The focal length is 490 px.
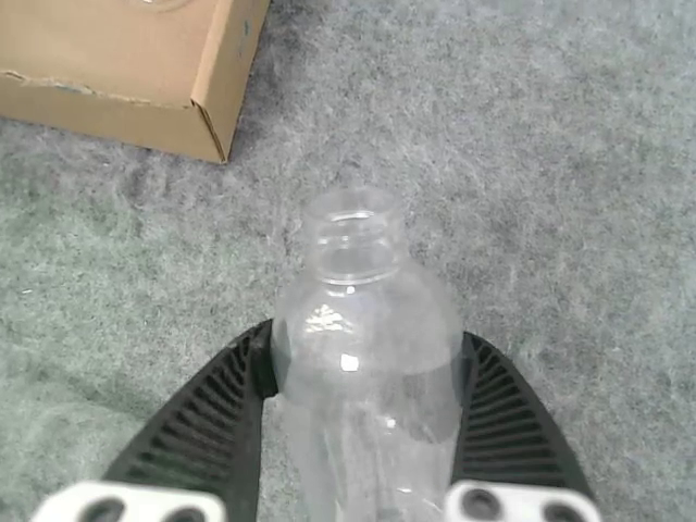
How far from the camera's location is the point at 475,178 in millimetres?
210

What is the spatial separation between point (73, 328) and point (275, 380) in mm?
111

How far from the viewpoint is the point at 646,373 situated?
0.201m

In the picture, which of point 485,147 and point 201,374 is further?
point 485,147

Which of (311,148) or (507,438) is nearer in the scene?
(507,438)

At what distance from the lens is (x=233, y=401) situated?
104 mm

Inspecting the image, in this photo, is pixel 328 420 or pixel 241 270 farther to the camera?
pixel 241 270

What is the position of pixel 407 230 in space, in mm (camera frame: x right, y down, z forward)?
(21, -13, 205)

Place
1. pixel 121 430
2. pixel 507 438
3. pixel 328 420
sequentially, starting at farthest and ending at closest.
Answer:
pixel 121 430
pixel 328 420
pixel 507 438

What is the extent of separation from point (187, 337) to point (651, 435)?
0.189m

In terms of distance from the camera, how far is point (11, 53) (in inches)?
8.51

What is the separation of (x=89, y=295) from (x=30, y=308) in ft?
0.074

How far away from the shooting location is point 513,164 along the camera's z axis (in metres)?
0.212

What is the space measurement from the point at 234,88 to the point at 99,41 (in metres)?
0.082

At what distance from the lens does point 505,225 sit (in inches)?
8.17

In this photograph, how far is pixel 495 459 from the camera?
8.7 centimetres

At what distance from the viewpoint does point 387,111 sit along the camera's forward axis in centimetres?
21.3

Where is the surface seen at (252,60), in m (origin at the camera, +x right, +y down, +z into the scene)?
(-0.044, -0.084, 0.205)

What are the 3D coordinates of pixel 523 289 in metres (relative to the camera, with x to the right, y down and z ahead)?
(0.069, 0.012, 0.203)

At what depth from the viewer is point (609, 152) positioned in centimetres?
21.5

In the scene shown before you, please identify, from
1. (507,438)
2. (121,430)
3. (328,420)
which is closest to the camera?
(507,438)

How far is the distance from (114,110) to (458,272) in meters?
0.142

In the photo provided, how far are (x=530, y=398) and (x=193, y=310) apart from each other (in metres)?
0.138
